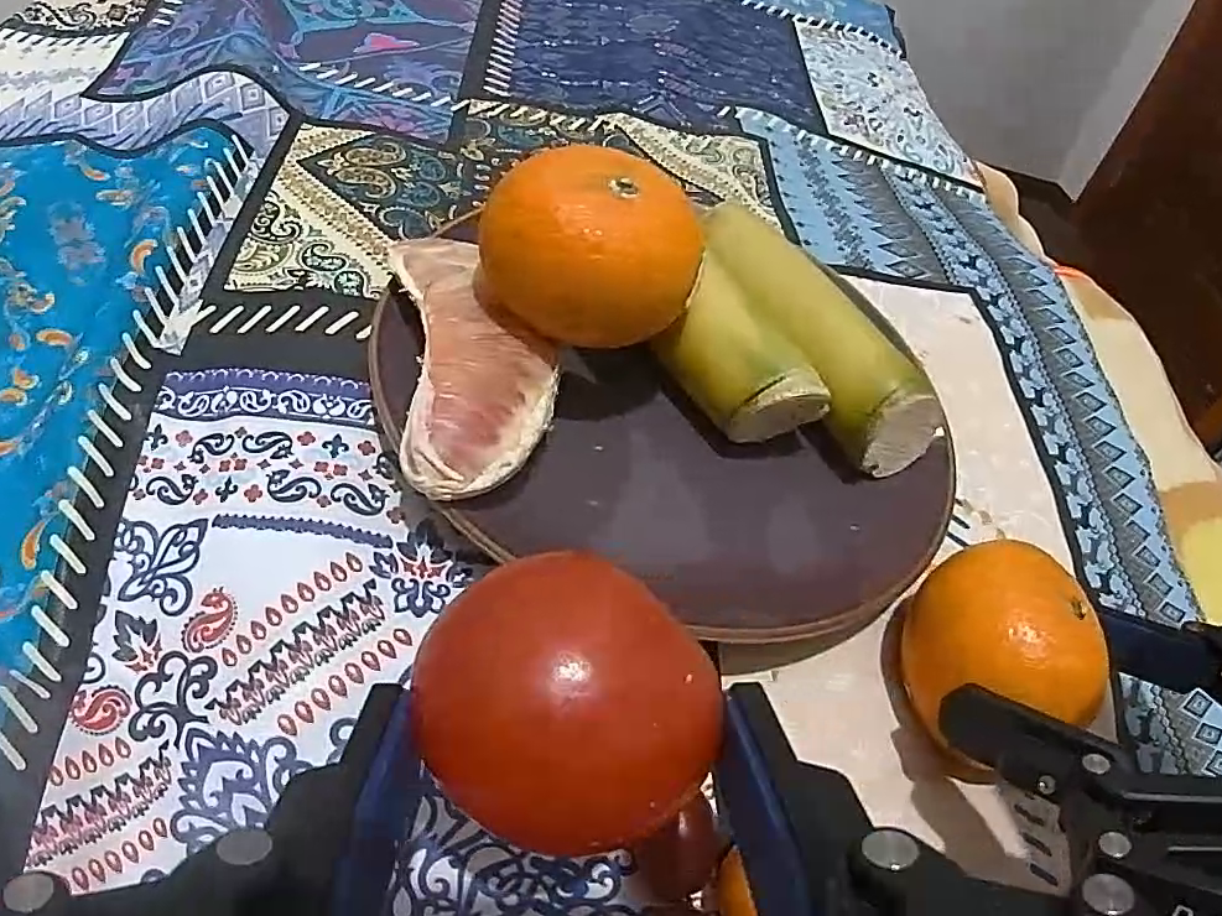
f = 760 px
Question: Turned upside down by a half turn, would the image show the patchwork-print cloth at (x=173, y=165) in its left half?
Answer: no

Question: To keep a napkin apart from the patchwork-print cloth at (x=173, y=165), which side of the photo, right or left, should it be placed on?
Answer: right

